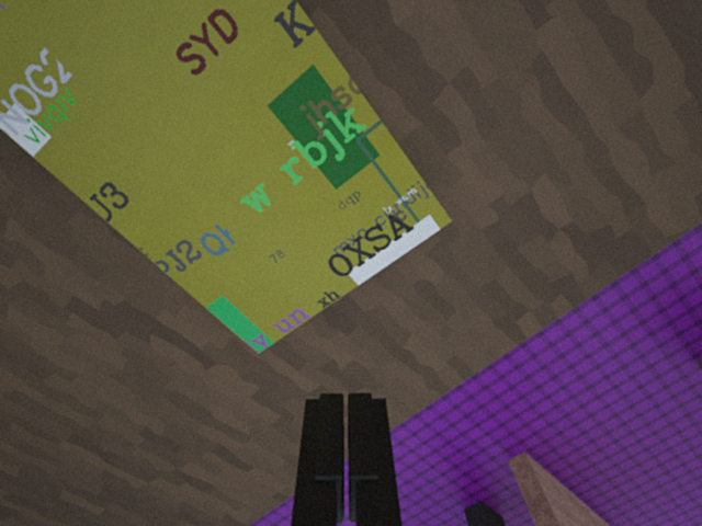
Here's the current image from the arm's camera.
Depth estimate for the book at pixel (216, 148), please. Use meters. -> 0.185 m or so.
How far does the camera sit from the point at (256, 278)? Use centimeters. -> About 21.7 cm.
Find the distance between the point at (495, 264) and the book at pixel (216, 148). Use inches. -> About 6.9 in.
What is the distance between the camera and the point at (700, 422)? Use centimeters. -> Estimated at 128.9 cm.
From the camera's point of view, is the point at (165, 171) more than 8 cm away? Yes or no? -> Yes.
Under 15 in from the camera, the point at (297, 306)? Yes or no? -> Yes.
